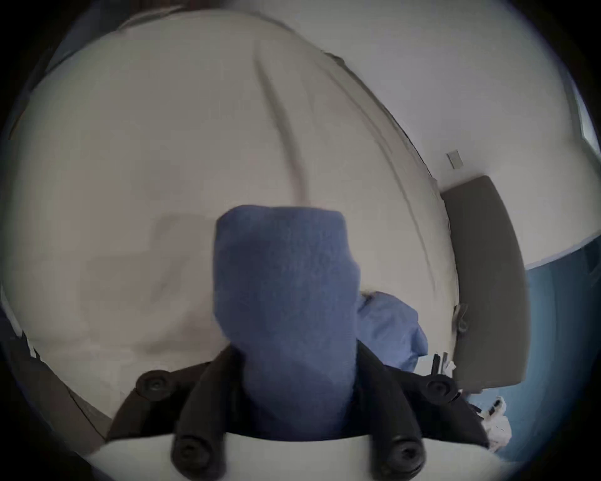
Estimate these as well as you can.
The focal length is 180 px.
**Question:** Estimate, in the real 3D scene, the distance from the point at (x=192, y=335) to the point at (x=395, y=231). Round it. Say it as you would aloud.
**Answer:** Forty-two centimetres.

**Question:** What's the camera's distance to the point at (x=221, y=198)? Round it. Say it as you would aloud.
**Answer:** Seventeen centimetres.

**Question:** The point at (x=433, y=152) or the point at (x=192, y=335): which one is nearer the camera?
**Answer:** The point at (x=192, y=335).

**Question:** Could you estimate how far the point at (x=395, y=231) is from the camera? Round it. Say it as you would aloud.
**Answer:** Thirty-eight centimetres.

**Question:** For the point at (x=419, y=217) and the point at (x=228, y=198), which is farther from the camera?
**Answer:** The point at (x=419, y=217).

